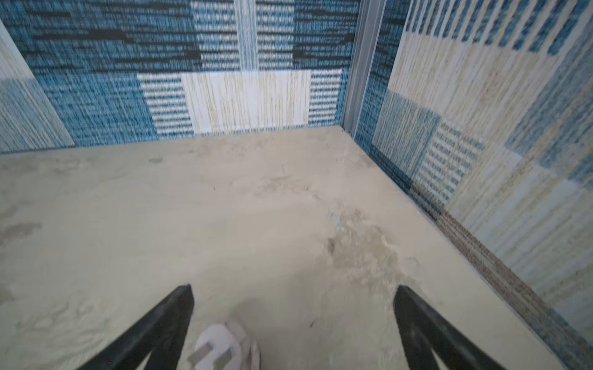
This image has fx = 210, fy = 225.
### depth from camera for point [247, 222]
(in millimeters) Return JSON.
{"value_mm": 268}

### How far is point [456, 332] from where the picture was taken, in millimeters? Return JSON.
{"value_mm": 75}

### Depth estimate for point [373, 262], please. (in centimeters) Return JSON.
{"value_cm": 23}

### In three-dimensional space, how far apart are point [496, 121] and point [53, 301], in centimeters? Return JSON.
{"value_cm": 47}

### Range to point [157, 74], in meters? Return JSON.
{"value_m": 0.37}

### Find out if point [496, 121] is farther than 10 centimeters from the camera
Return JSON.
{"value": true}

